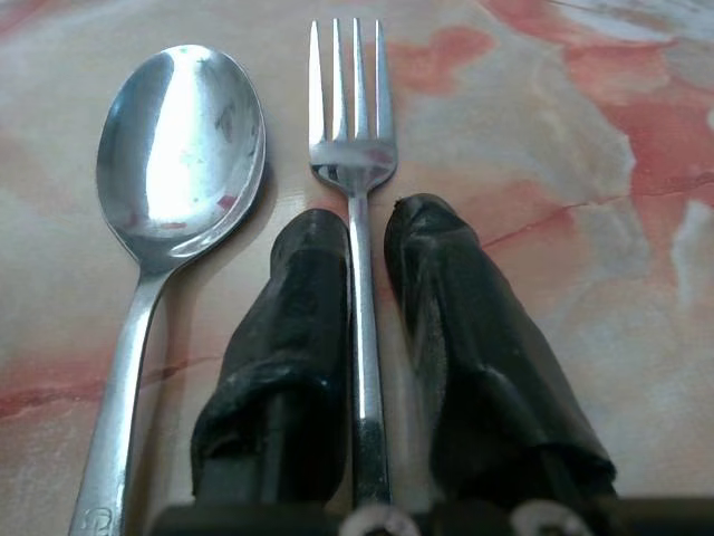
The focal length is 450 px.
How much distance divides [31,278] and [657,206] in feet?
0.509

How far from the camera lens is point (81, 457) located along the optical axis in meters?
0.083

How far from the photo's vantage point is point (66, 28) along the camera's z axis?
0.546 ft

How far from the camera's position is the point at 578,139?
0.131m

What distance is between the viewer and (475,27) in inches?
6.26

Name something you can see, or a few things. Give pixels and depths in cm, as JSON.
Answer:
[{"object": "spoon", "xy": [177, 146], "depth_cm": 11.6}, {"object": "fork", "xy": [355, 163], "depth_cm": 12.5}]

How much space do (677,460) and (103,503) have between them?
9.9 cm

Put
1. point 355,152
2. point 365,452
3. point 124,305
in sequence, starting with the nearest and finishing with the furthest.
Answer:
1. point 365,452
2. point 124,305
3. point 355,152

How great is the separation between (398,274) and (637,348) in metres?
0.053

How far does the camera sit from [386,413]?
0.081m

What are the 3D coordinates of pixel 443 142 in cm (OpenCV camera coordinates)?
(2.5, -3.4, 12.9)

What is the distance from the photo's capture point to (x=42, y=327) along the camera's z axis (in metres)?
0.098

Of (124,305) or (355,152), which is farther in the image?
(355,152)

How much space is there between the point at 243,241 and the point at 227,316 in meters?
0.020

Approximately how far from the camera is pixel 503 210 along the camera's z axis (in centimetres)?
11.6

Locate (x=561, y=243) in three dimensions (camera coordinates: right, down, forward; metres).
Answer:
(0.050, -0.005, 0.110)

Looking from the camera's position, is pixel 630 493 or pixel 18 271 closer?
pixel 630 493

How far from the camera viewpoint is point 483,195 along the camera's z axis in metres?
0.119
